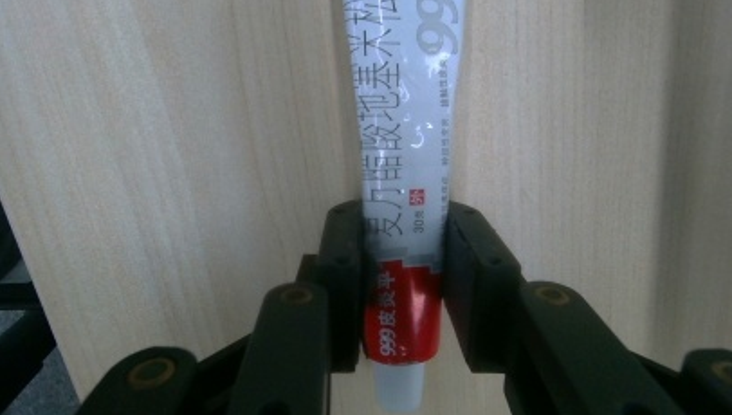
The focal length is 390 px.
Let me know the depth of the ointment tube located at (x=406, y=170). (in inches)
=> 3 inches
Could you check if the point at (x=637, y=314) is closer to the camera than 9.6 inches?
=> yes
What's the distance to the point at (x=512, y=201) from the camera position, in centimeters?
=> 11 centimeters
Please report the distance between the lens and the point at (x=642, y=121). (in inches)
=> 4 inches
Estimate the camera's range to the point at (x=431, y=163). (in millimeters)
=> 77 millimeters
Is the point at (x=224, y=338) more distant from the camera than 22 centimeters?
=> no
